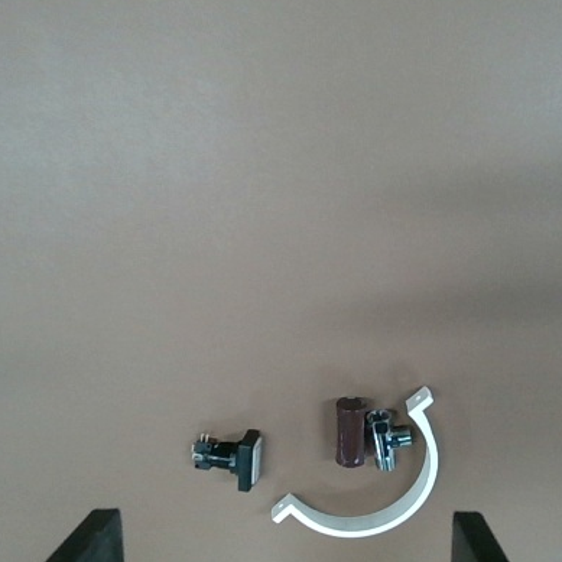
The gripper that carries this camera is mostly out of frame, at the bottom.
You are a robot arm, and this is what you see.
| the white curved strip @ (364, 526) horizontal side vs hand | Right |
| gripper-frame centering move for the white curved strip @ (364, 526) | Right 5.2 centimeters and down 17.0 centimeters |
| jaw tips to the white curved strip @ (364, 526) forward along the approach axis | 38.7 centimeters |
